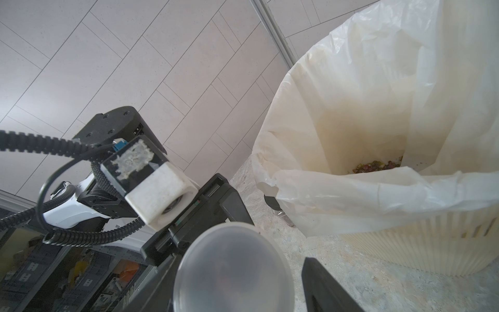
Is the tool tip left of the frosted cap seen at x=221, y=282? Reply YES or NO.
NO
